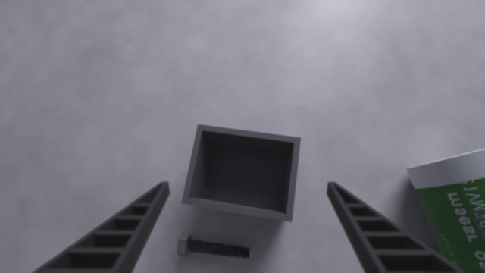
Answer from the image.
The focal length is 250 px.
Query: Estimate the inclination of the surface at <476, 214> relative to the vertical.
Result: 42 degrees
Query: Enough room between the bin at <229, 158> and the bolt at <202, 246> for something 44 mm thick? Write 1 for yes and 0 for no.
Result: 0
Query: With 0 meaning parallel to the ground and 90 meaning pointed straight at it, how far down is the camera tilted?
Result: 75 degrees
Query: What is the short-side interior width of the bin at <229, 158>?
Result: 49 mm
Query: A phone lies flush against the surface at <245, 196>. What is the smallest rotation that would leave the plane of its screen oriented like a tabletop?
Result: 0 degrees
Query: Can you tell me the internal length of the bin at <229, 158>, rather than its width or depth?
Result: 67 mm
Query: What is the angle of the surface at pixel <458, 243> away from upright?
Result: 15 degrees
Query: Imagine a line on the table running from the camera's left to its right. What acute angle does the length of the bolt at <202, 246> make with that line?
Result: 6 degrees
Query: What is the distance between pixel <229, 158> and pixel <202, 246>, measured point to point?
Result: 74 mm
